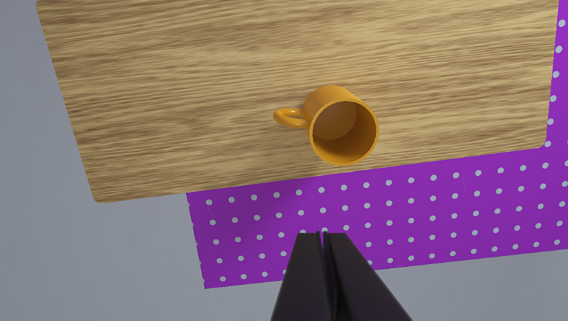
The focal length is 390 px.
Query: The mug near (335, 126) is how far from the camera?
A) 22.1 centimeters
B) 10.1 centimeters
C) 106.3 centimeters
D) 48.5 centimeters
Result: D)
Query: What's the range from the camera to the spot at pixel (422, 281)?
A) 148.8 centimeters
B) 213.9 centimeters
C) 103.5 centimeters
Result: A)
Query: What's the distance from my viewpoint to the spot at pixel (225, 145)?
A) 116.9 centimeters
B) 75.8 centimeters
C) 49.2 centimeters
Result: C)
